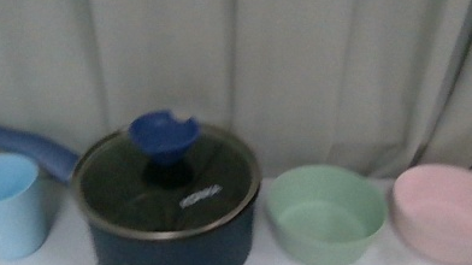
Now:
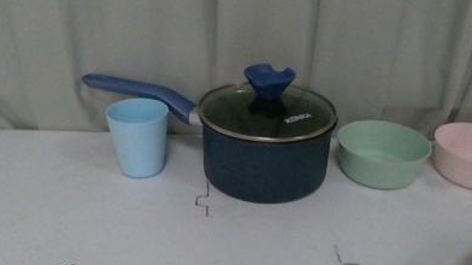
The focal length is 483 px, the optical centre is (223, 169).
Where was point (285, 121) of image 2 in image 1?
[185, 201]
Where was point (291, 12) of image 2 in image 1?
[198, 36]
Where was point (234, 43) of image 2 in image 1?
[125, 78]
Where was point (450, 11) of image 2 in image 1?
[416, 30]
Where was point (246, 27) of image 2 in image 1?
[138, 56]
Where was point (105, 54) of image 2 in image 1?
out of view
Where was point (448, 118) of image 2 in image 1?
[414, 157]
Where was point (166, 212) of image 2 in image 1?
out of view
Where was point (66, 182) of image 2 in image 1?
out of view
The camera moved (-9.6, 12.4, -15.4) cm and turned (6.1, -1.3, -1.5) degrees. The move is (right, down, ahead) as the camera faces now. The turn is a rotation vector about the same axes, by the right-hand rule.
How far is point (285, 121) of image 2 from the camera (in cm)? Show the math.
Same point in image 1: (185, 201)
Lens distortion: small
With the camera's turn undone = (185, 201) rotated by (-6.1, 1.3, 1.5) degrees = (194, 252)
Parallax in y = 252 - 121 = 131 px
Pixels from centre = 252 - 169 = 83 px
Depth = (focal length * move down - pixels from centre * move ahead) / parallax = (483 * 12.4 - 83 * (-15.4)) / 131 = (5989.2 - (-1278.2)) / 131 = 7267.4 / 131 = 55.5 cm
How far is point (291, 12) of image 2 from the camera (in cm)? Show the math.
Same point in image 1: (198, 36)
Lens distortion: small
With the camera's turn undone = (198, 36) rotated by (-6.1, 1.3, 1.5) degrees = (212, 90)
Parallax in x = 212 - 291 = -79 px
Pixels from centre = 212 - 223 = -11 px
Depth = (focal length * move right - pixels from centre * move ahead) / parallax = (483 * (-9.6) - (-11) * (-15.4)) / (-79) = (-4636.8 - 169.4) / (-79) = -4806.2 / (-79) = 60.8 cm
